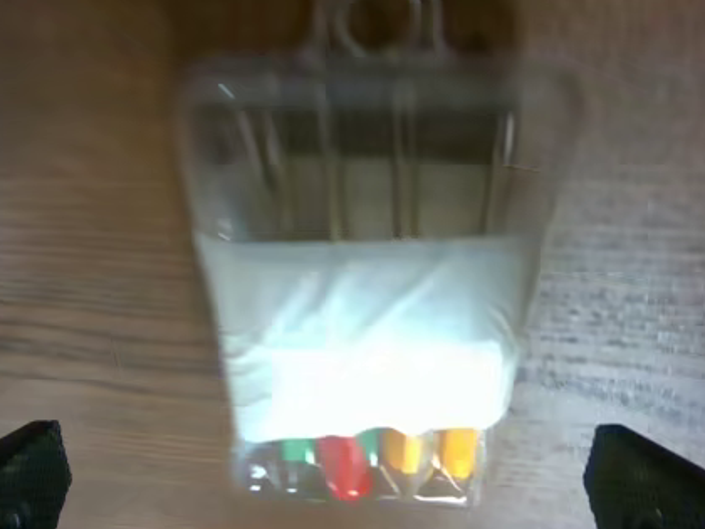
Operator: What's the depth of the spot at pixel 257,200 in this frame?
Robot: roughly 4.2 in
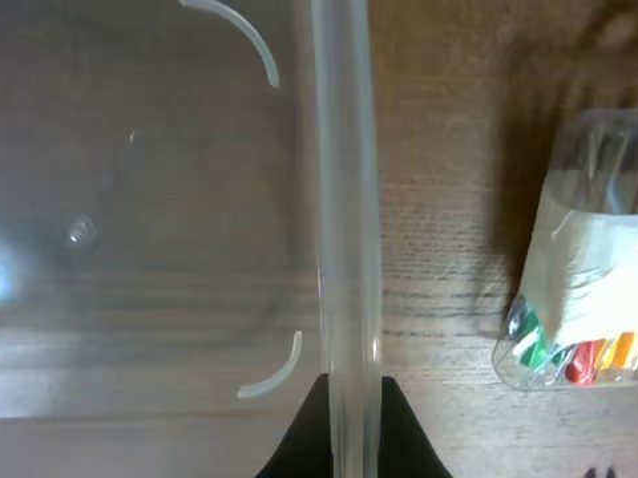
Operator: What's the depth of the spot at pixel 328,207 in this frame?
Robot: roughly 6.5 in
